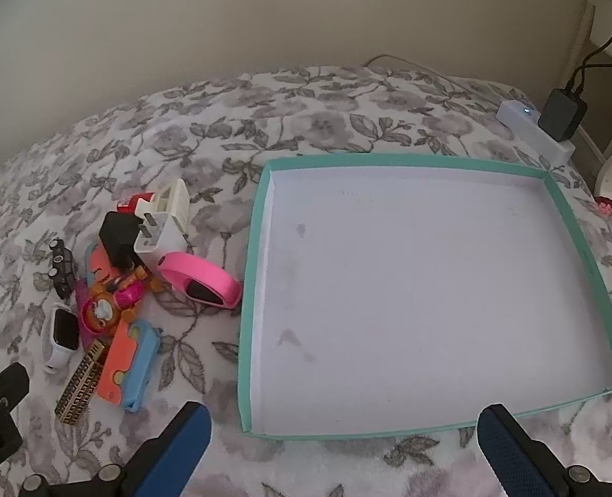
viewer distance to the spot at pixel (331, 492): 16 cm
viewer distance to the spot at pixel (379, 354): 21 cm
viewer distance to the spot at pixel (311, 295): 24 cm
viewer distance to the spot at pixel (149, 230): 25 cm
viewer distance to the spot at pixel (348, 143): 35 cm
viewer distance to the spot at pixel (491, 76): 47 cm
